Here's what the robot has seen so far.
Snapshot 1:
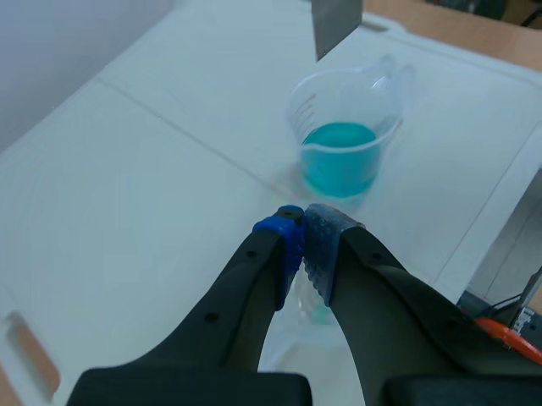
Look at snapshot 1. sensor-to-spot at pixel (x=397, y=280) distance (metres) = 0.078
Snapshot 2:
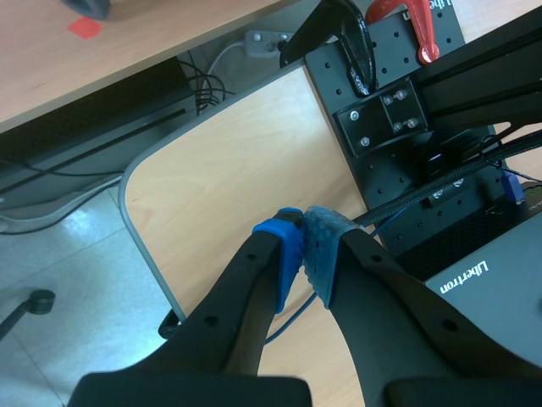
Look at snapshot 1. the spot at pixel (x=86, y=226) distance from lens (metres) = 0.368
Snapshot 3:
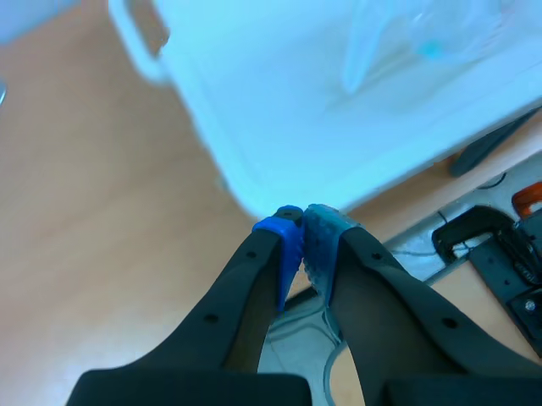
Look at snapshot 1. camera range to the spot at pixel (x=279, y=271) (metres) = 0.107
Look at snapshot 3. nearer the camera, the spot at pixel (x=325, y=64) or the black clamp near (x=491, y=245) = spot at pixel (x=325, y=64)
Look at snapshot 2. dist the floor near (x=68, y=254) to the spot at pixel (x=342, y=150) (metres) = 0.936
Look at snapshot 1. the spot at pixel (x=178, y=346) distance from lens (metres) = 0.062
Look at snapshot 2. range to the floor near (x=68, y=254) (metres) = 0.980
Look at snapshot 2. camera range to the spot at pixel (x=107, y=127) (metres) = 0.490
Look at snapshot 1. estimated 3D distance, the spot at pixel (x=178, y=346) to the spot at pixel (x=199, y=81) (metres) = 0.441
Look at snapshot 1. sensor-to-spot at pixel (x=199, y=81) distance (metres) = 0.447
